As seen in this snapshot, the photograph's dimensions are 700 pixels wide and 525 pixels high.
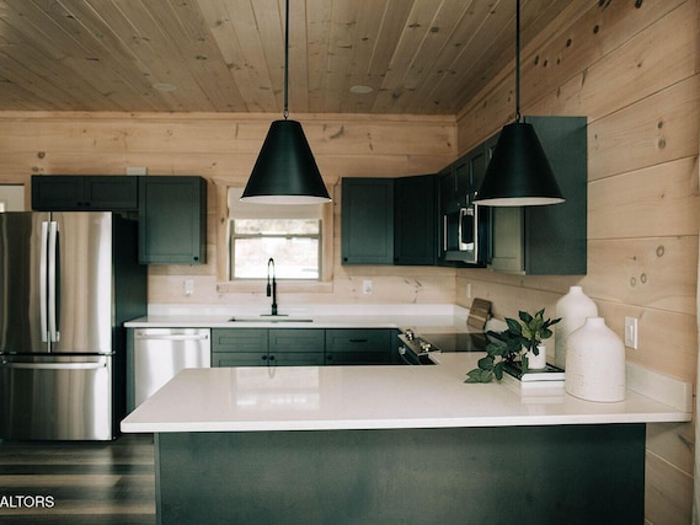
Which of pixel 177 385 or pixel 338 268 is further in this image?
pixel 338 268

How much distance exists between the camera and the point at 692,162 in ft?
5.83

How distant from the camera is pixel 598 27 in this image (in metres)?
2.40

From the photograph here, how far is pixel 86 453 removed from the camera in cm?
369

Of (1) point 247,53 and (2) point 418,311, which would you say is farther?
(2) point 418,311

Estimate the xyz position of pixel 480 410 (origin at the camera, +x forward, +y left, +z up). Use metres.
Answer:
(1.85, -0.44, -0.50)

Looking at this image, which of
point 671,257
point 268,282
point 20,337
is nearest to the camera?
point 671,257

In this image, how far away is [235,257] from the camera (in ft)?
15.7

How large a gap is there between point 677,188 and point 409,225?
261 centimetres

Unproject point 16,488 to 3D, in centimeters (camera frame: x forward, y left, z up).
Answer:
(307, 192, -130)

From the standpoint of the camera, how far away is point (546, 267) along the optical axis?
241 centimetres

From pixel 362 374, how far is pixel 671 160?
4.69 ft

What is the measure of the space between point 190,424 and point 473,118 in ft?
11.2

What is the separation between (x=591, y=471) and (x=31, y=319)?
12.2ft

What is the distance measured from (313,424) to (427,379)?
0.73 m

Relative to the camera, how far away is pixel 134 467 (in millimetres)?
3403

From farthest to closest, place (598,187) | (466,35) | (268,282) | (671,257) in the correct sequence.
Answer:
(268,282), (466,35), (598,187), (671,257)

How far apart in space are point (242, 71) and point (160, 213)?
139 centimetres

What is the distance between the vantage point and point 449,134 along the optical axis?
482 centimetres

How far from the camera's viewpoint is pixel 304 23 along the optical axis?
2.86 m

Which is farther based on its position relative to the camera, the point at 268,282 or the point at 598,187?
the point at 268,282

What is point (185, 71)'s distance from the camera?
3.61m

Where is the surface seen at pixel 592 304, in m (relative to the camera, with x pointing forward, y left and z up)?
(2.24, -0.99, -0.17)
